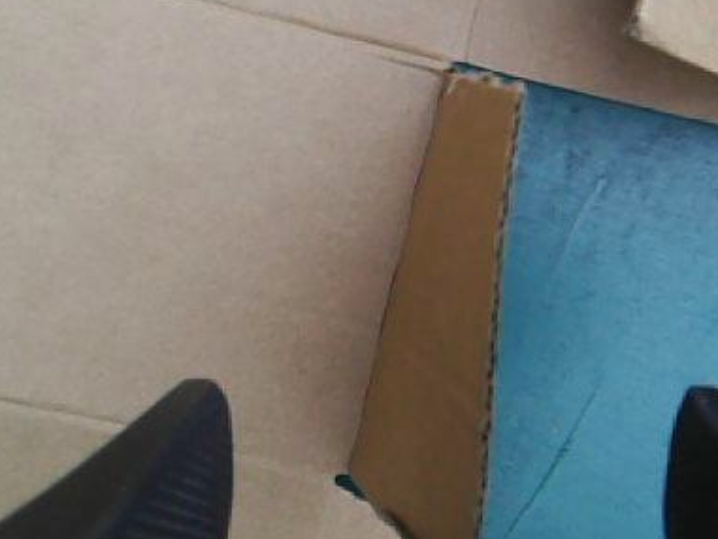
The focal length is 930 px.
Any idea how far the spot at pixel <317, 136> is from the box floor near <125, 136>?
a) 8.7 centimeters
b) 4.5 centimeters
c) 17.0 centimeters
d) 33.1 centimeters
b
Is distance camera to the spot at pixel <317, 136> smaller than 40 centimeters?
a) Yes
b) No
a
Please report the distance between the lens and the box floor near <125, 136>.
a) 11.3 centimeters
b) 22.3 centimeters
b
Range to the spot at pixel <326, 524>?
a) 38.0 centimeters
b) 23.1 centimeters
b
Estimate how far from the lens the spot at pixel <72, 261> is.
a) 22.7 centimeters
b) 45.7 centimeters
a
